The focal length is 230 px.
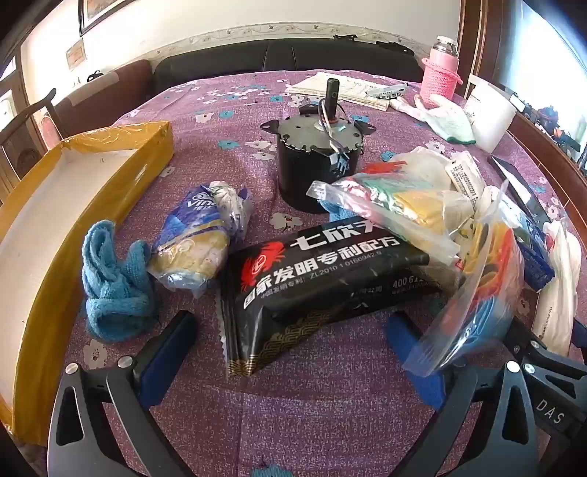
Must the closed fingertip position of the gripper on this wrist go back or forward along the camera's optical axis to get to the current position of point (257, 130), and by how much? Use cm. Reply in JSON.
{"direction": "forward", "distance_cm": 10.6}

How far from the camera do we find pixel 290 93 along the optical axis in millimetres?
344

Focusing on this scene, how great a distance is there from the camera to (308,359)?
3.95 inches

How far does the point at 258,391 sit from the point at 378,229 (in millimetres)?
93

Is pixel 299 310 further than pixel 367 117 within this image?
No

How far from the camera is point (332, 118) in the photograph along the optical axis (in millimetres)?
131

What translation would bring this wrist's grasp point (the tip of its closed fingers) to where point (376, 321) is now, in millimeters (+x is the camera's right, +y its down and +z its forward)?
(45, 5, -20)

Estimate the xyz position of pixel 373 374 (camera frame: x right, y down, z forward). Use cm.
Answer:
(4.0, 6.3, 9.4)

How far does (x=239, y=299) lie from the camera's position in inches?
3.68

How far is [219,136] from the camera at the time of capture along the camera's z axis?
0.762 feet

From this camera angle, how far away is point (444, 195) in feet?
0.31

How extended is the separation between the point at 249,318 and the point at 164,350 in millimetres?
40

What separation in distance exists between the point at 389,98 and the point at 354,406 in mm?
463

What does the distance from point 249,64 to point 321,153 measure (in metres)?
1.43

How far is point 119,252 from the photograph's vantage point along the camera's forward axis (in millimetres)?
138

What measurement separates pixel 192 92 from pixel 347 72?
1.279ft

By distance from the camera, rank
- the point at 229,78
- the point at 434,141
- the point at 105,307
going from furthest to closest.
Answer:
the point at 229,78, the point at 434,141, the point at 105,307

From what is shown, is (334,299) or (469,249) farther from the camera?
(469,249)

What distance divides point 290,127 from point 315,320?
119 mm

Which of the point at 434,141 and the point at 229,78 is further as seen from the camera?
the point at 229,78

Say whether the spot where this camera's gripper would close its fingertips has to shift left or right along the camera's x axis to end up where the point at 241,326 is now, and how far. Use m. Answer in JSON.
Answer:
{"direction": "left", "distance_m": 0.020}

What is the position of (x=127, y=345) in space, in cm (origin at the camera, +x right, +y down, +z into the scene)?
(-9.8, 5.9, 9.8)

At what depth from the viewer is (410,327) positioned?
8.9cm

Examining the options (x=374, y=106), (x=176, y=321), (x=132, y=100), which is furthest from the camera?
(x=132, y=100)

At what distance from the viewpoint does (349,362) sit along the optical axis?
0.10 metres

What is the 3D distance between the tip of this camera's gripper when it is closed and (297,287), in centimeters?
5.6

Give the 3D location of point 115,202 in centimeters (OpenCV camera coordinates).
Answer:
(-14.9, -3.8, 14.5)
